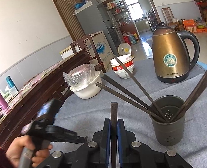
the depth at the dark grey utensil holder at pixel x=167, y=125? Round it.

7 inches.

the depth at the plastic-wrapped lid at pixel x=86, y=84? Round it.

21 inches.

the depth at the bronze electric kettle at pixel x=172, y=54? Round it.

14 inches.

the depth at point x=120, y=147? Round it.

3 inches.

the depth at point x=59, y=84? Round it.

29 inches.

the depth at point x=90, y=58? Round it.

67 inches.

